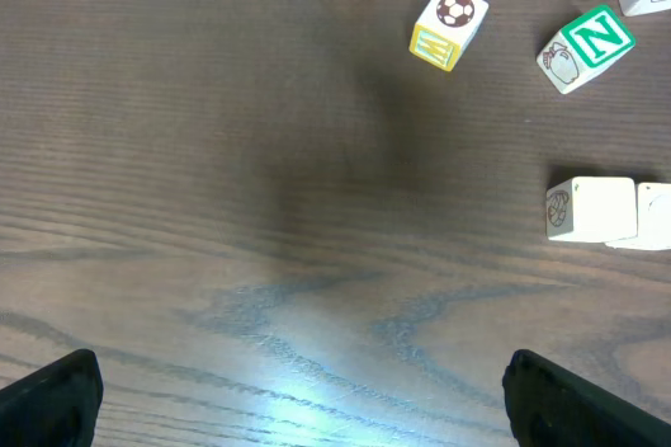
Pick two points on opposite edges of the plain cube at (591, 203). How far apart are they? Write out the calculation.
True span ≈ 3.3 cm
Edges: (591, 177), (591, 241)
Span in the image = 241 − 177 = 64 px
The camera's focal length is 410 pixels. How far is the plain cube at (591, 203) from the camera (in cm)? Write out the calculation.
Depth = focal length × true span ÷ span in the image = 410 × 3.3 ÷ 64 = 21.1 cm
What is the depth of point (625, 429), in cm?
6.1
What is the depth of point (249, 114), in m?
0.269
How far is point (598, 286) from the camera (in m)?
0.230
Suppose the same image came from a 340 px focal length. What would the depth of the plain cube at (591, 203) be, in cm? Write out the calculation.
Depth = focal length × true span ÷ span in the image = 340 × 3.3 ÷ 64 = 17.5 cm
